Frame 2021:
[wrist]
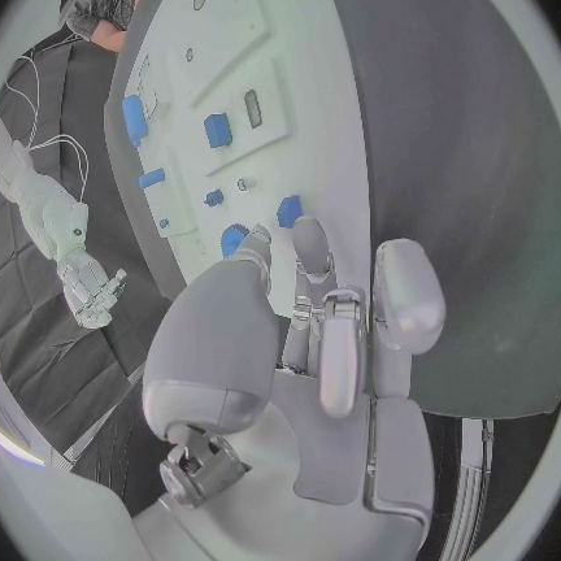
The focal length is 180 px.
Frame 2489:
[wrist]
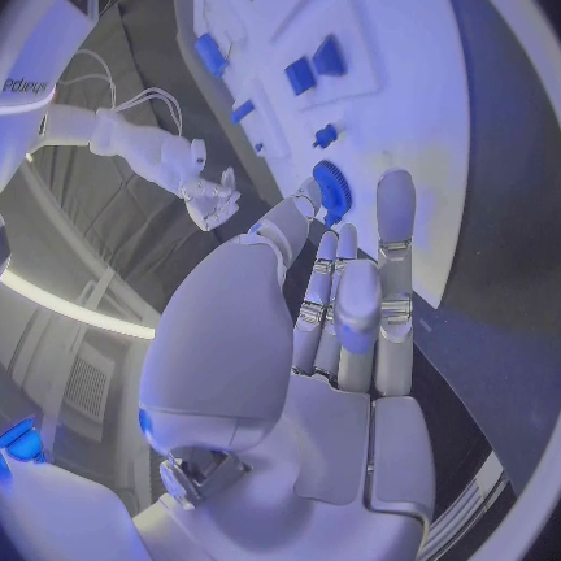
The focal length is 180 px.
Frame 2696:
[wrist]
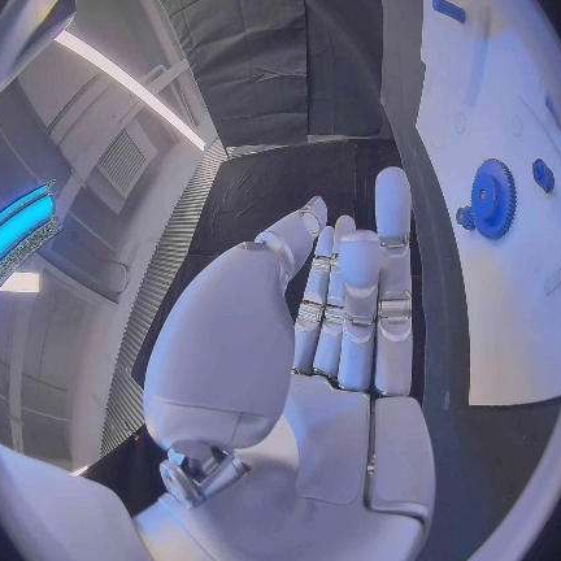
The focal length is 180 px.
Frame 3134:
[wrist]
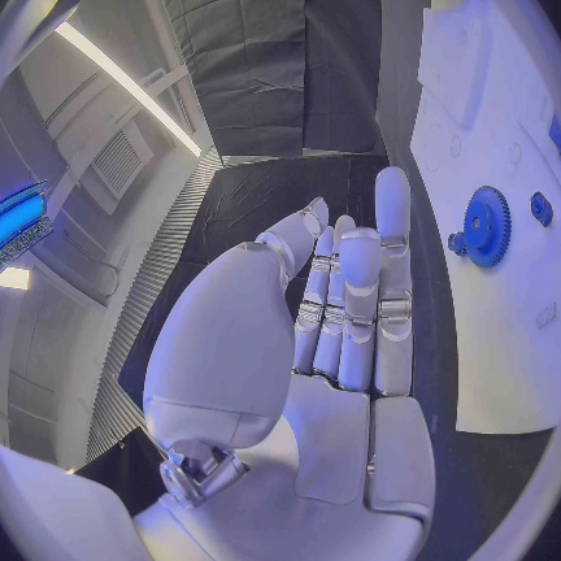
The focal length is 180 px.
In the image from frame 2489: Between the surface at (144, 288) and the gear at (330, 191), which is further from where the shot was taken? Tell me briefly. The surface at (144, 288), by depth.
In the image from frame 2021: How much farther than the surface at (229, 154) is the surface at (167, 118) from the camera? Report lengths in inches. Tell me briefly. 1.0 inches more distance.
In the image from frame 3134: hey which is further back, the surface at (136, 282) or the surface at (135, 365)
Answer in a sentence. I think the surface at (136, 282).
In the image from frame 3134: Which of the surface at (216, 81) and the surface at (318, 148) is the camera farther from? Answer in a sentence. The surface at (318, 148) is the more distant one.
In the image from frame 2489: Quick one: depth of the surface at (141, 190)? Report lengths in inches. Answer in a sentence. The camera is 34.3 inches from the surface at (141, 190).
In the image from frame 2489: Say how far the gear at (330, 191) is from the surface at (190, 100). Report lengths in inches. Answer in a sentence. That's roughly 42.3 inches.
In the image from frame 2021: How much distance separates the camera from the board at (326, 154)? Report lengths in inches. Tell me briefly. Roughly 4.4 inches.
